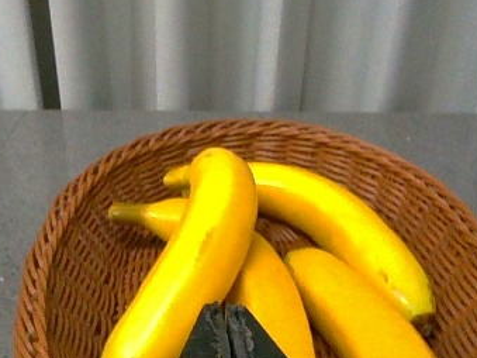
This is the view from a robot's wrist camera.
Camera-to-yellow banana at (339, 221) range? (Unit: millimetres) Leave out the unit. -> 361
